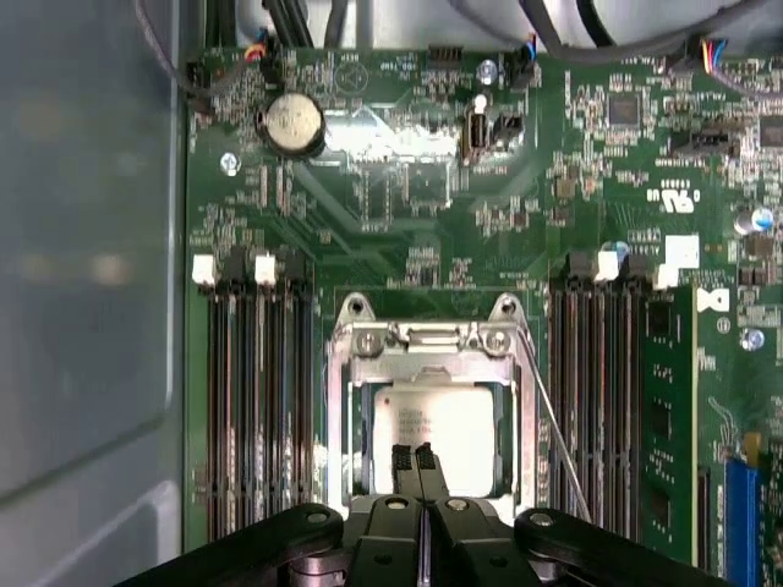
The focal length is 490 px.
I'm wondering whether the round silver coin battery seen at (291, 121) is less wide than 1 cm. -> no
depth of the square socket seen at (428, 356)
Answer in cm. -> 17.5
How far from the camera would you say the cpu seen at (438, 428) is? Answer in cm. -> 17.3
